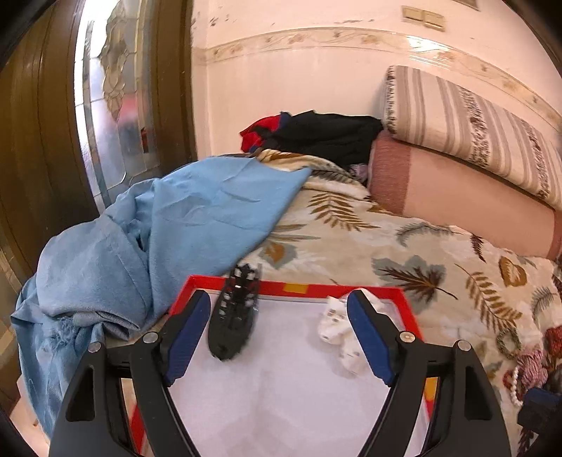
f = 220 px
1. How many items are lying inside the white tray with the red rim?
There are two items in it.
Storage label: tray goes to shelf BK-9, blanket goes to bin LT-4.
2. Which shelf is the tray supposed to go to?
Shelf BK-9
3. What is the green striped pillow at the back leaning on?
The striped pillow is beige and brown, not green; it's on a pinkish-brown cushion.
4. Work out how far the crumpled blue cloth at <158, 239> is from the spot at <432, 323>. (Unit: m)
It's about 0.403 m.
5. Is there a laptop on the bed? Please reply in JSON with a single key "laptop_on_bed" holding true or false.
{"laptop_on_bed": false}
